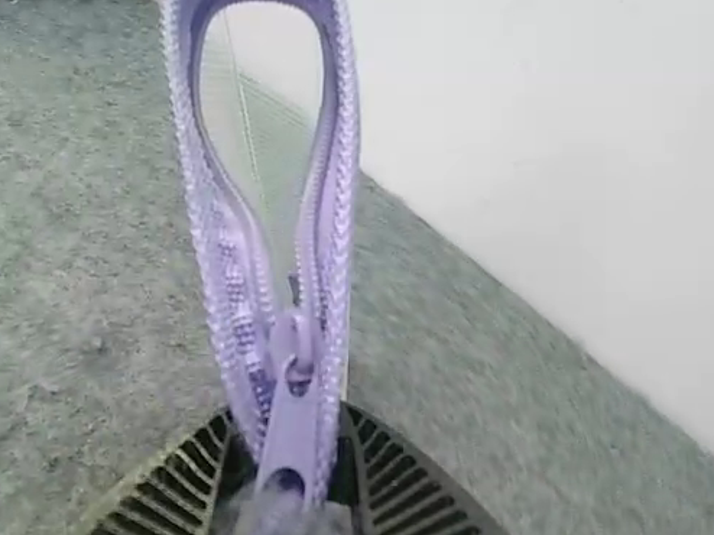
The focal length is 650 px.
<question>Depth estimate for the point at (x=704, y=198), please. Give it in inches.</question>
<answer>15.2 inches.</answer>
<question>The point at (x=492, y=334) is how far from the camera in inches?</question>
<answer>16.5 inches.</answer>
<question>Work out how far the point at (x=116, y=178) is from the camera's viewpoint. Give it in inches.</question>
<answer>15.0 inches.</answer>
